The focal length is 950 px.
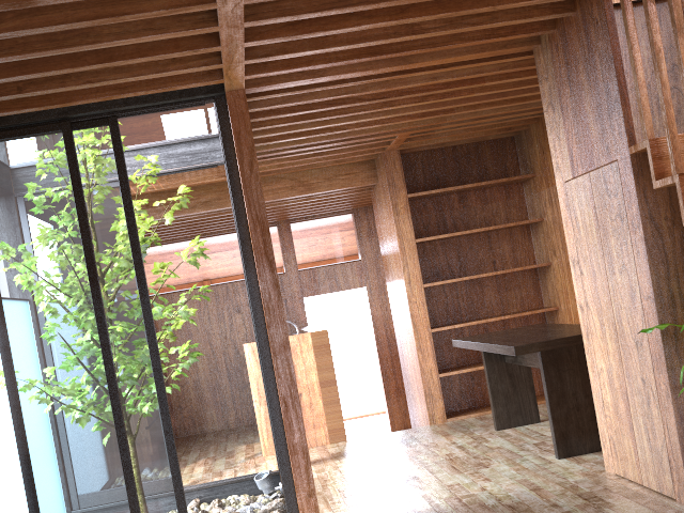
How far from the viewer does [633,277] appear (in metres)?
4.31

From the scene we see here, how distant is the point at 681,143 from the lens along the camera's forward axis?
3.96 meters

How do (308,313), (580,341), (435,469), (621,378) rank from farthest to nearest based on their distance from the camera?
(308,313) > (435,469) > (580,341) > (621,378)

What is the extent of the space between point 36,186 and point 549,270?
4.67m

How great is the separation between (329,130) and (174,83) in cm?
209

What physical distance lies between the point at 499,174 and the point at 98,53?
4.99 m

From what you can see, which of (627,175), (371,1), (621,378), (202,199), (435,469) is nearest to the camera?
(371,1)

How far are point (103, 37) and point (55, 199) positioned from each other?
4.24 feet

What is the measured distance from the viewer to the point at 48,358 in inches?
186

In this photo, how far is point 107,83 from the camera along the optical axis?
431cm

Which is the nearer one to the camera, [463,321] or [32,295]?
[32,295]

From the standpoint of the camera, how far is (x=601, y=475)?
4969 millimetres

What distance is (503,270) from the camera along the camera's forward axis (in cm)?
792

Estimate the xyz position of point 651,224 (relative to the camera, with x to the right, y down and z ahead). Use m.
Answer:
(1.35, -0.14, 4.14)

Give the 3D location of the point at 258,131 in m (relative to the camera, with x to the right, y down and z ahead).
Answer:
(-0.55, -0.81, 6.21)

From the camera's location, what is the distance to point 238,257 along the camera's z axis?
10276mm

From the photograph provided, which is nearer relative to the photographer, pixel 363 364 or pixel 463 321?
pixel 463 321

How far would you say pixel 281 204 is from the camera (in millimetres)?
8728

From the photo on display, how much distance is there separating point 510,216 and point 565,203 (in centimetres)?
335

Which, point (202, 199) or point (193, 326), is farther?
point (193, 326)

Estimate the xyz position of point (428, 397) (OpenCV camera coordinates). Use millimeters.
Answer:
(713, 1164, 7791)

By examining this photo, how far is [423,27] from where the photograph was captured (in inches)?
174

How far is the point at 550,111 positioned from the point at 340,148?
2498 mm
